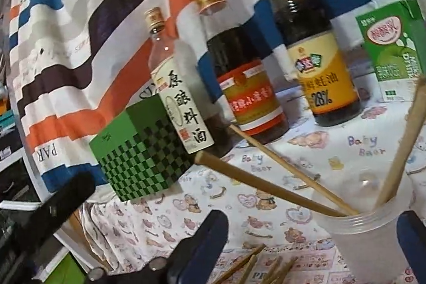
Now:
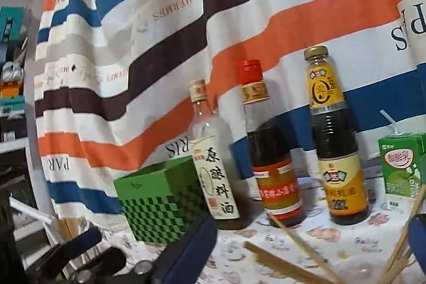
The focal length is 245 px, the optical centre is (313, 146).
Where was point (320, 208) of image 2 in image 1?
[306, 117]
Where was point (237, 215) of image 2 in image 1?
[211, 141]
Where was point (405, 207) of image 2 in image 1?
[405, 92]
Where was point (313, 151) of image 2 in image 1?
[282, 45]
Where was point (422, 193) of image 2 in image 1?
[422, 69]
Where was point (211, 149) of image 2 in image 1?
[172, 73]
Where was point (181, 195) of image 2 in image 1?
[148, 131]
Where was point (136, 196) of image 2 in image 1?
[109, 149]
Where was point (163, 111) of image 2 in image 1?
[127, 56]
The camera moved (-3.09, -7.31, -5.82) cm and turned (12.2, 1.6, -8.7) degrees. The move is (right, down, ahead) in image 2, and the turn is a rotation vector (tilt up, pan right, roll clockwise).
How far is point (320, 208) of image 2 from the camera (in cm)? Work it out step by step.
In image 1: (306, 117)
Lens distortion: small
Without the rotation = (306, 117) rotated by (-12.2, -1.6, 8.7) degrees = (300, 168)
Parallax in y = 168 − 208 = -40 px
Pixels from centre = 168 − 146 = 22 px
Depth = (focal length × move down − pixels from centre × move ahead) / parallax = (245 × (-7.31) − 22 × (-5.82)) / (-40) = (-1790.95 − (-128.04)) / (-40) = -1662.91 / (-40) = 41.6 cm
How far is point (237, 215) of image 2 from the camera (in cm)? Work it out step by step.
In image 1: (211, 141)
Lens distortion: too large to triangulate
Estimated depth ≈ 37.4 cm
